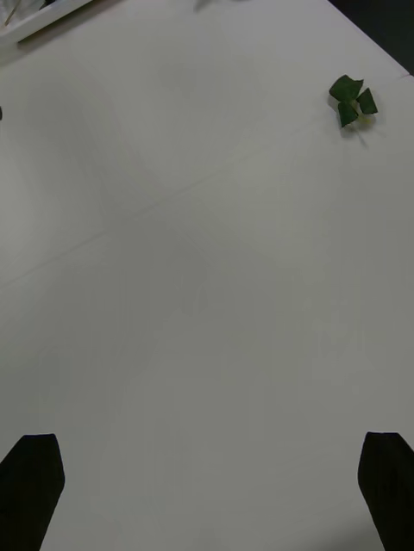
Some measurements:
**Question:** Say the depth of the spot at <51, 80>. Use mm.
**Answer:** The depth is 630 mm.

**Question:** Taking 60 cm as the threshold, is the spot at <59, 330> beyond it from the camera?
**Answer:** no

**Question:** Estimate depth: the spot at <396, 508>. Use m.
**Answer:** It's roughly 0.079 m from the lens.

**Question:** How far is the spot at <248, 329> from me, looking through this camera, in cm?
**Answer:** Estimated at 38.8 cm.

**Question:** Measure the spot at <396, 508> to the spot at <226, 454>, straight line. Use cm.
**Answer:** Looks like 30.0 cm.

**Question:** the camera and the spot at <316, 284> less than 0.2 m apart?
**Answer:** no

